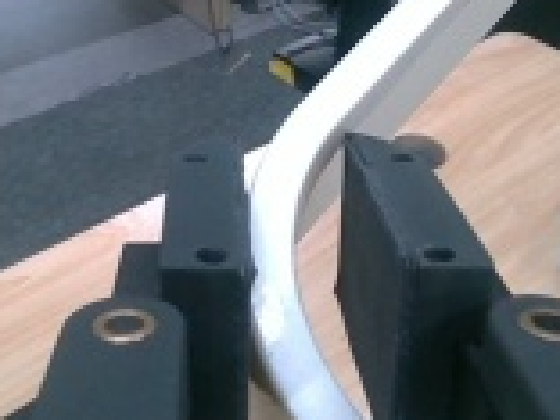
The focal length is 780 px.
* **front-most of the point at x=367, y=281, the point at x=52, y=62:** point at x=367, y=281
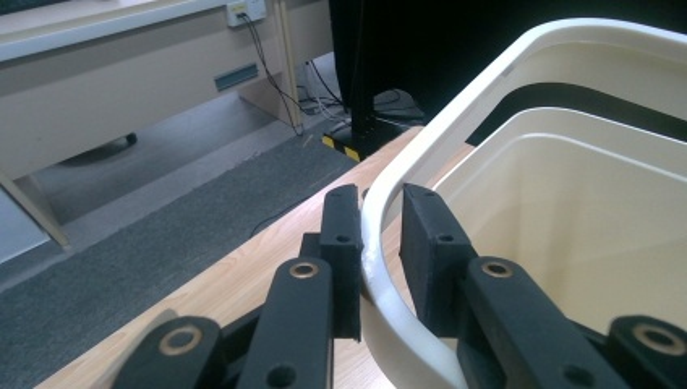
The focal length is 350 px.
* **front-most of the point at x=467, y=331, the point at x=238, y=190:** point at x=467, y=331
